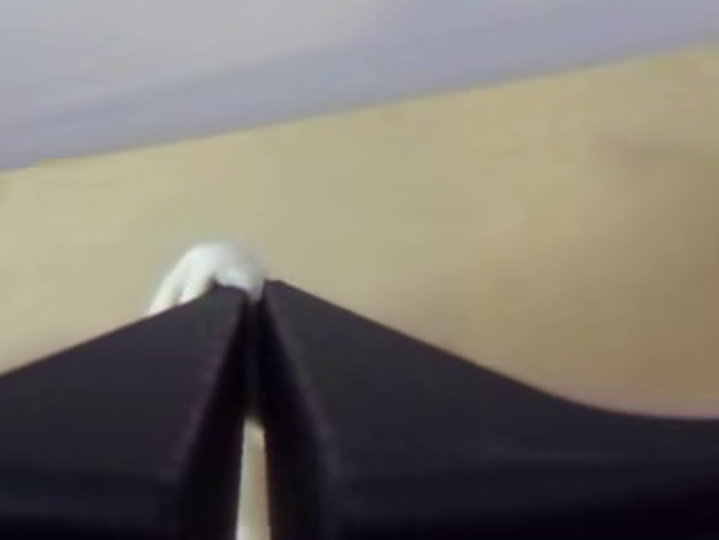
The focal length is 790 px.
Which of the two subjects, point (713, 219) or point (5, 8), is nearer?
point (713, 219)

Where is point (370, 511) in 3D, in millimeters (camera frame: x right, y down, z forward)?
(1, 13, 41)

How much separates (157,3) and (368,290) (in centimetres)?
20.7

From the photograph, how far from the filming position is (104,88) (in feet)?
1.425

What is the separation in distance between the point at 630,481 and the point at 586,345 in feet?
0.625

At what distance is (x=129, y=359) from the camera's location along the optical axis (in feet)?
0.236

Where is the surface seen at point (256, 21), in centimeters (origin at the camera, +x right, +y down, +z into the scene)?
(-5.1, -12.4, 38.0)

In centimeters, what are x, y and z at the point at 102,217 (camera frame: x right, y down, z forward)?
(-10.8, -2.0, 32.2)

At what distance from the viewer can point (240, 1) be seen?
14.50 inches

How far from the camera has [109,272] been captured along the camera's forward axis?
1.007 feet

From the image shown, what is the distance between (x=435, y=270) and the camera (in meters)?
0.255

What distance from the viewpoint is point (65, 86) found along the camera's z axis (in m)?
0.435

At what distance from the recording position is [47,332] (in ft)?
0.998

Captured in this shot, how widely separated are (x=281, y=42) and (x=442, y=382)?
35.1 centimetres

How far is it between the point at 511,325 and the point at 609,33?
202 mm

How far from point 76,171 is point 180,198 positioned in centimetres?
6.6

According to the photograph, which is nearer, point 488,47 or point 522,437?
point 522,437

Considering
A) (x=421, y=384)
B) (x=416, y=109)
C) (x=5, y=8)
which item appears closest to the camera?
(x=421, y=384)

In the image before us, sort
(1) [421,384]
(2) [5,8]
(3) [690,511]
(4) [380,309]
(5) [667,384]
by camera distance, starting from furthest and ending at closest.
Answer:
1. (2) [5,8]
2. (4) [380,309]
3. (5) [667,384]
4. (1) [421,384]
5. (3) [690,511]

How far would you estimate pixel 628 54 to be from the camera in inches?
14.92

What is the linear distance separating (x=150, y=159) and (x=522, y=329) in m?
0.179

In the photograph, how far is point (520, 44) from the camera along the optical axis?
1.246 feet
